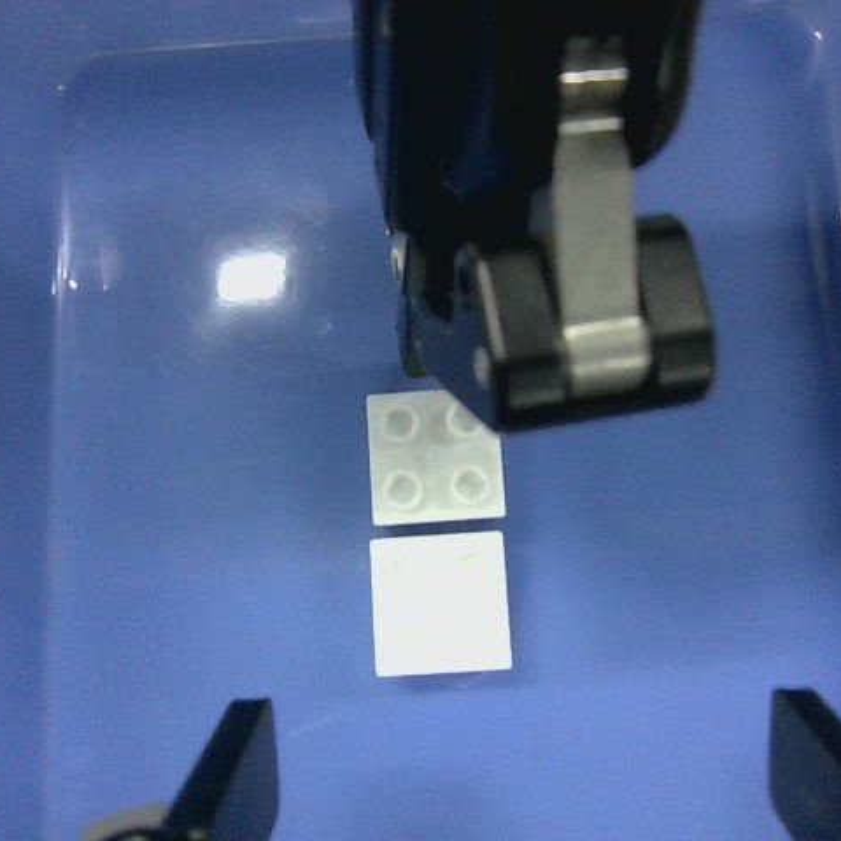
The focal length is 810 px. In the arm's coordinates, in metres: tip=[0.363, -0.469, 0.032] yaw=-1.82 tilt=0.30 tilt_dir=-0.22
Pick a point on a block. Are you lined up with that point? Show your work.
Block: pixel (440, 587)
Where the gripper would land: (507, 682)
Offset right in the image ≈ -0.016 m
Offset up in the image ≈ 0.025 m
Image right, in the arm's axes = (cos(yaw), sin(yaw)) = (cos(-1.82), sin(-1.82)) = (-0.247, -0.969)
Image up, in the arm's axes = (-sin(yaw), cos(yaw)) = (0.969, -0.247)
Move = offset right · image right + offset up · image up = -0.016 · (-0.247, -0.969) + 0.025 · (0.969, -0.247) = (0.028, 0.009) m
New position = tip + move = (0.363, -0.469) + (0.028, 0.009) = (0.391, -0.460) m
Length of the move = √(0.028² + 0.009²) = 0.029 m
Lined up (within 0.02 m)? 0.029 ≥ 0.02, so no
